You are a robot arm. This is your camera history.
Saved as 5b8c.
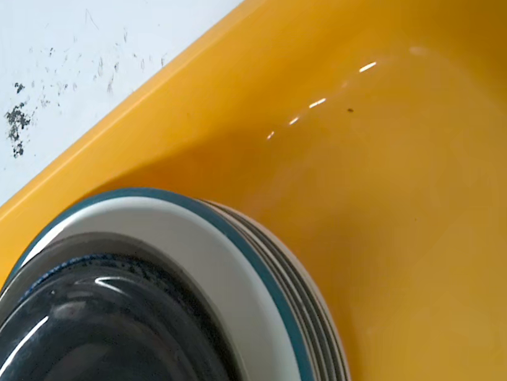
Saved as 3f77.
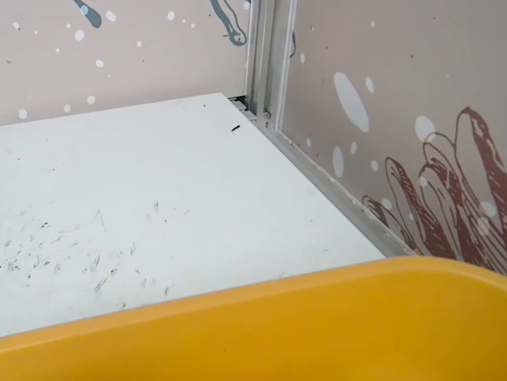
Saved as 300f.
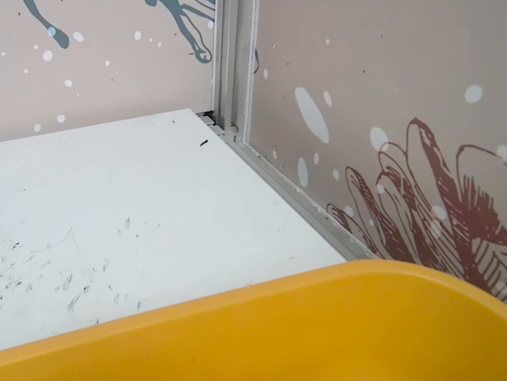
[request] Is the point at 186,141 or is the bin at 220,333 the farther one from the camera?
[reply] point at 186,141
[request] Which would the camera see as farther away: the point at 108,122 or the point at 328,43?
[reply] point at 108,122
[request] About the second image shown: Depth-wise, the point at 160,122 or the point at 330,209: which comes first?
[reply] point at 330,209
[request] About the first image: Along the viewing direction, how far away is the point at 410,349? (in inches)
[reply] 7.6
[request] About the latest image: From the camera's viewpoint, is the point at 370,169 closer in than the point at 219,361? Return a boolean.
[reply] false
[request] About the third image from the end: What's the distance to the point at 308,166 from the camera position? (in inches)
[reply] 9.0
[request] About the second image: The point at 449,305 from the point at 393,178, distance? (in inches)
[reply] 7.9
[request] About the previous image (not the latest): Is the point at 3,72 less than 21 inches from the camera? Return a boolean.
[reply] true
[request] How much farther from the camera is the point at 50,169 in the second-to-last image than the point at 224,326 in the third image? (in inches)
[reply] 6.7
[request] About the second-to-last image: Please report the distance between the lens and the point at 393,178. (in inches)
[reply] 15.5
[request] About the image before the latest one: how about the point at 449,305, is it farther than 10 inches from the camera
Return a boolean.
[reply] false
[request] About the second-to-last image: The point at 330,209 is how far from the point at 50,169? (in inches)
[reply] 9.7
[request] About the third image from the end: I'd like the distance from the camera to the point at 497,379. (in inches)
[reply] 7.2
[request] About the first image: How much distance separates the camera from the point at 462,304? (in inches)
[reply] 7.6
